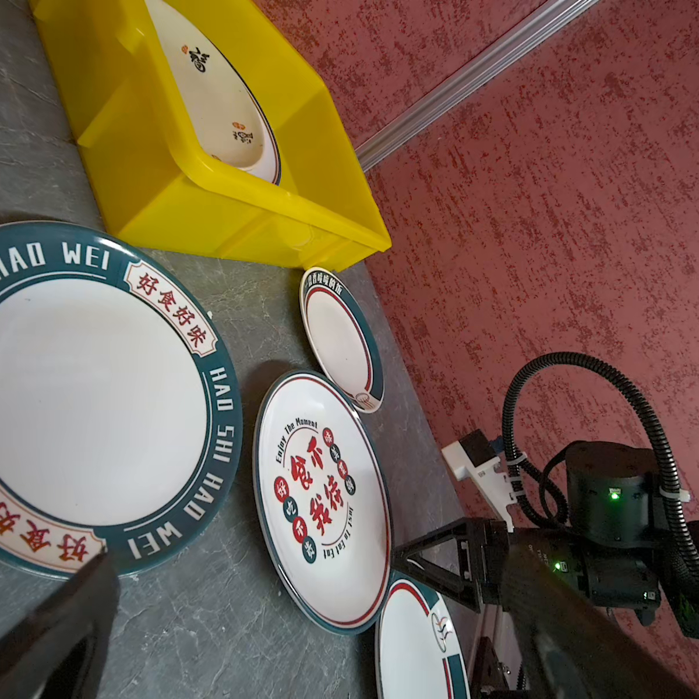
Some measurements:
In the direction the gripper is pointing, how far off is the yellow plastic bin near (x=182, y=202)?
Still 20.3 cm.
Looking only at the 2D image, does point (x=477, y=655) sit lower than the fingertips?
Yes.
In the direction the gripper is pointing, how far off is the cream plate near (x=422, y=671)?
Still 14.4 cm.
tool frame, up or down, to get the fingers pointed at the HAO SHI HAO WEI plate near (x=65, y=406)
In the gripper's own frame, the vertical direction toward the HAO SHI HAO WEI plate near (x=65, y=406) is down.
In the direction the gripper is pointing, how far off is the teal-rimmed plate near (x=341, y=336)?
Still 39.9 cm.
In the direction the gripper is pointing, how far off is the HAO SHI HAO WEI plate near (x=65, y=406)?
Still 10.6 cm.
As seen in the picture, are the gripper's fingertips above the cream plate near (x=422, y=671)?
Yes.
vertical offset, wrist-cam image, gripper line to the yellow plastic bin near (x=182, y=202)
Should be 5.1 cm up.
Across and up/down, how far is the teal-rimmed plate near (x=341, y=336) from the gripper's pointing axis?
Aligning the claw with the teal-rimmed plate near (x=341, y=336) in the tool frame takes 3.8 cm right and 13.1 cm down.
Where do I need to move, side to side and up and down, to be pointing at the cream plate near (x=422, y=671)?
10.8 cm right and 34.7 cm down should do it.
